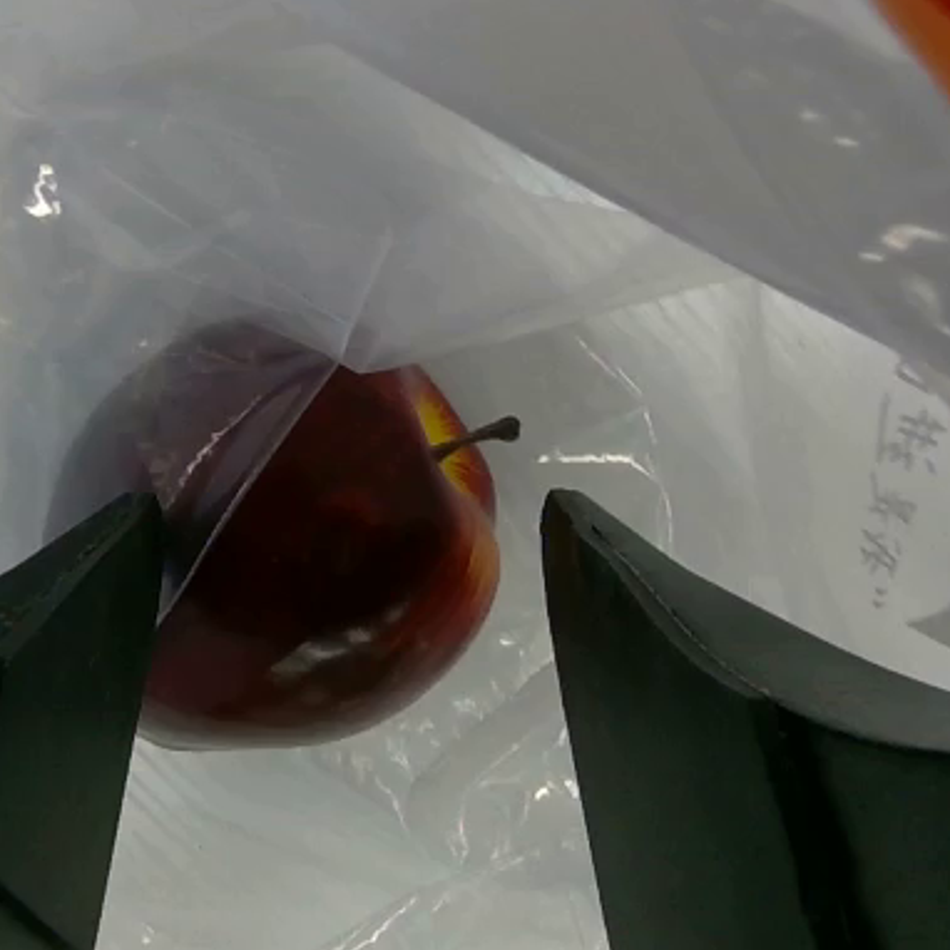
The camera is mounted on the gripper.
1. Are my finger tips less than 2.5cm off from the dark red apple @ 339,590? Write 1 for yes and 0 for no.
1
